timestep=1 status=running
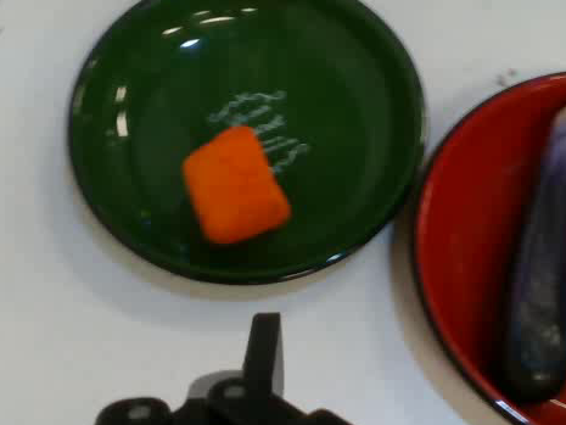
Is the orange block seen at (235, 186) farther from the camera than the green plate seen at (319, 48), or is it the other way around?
The green plate.

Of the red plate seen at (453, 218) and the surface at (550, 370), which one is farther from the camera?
I'd go with the red plate seen at (453, 218).

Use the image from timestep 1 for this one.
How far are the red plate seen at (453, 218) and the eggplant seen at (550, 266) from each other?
roughly 6.6 cm

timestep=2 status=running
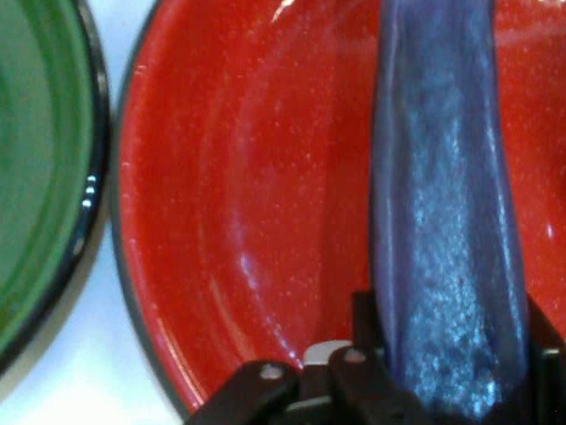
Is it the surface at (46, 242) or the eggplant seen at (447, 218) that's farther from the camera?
Probably the surface at (46, 242).

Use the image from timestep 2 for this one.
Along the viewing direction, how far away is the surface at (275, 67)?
Estimated at 25.6 cm.

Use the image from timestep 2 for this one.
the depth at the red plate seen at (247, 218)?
Its depth is about 24.9 cm.

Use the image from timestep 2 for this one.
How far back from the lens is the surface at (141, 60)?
Its depth is about 22.6 cm.

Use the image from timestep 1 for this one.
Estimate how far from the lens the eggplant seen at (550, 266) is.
The depth is 42.1 cm.

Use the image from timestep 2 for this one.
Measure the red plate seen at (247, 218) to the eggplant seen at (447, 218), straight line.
Best guess: 10.0 cm.

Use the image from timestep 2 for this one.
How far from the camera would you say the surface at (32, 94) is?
Maybe 25.0 cm.

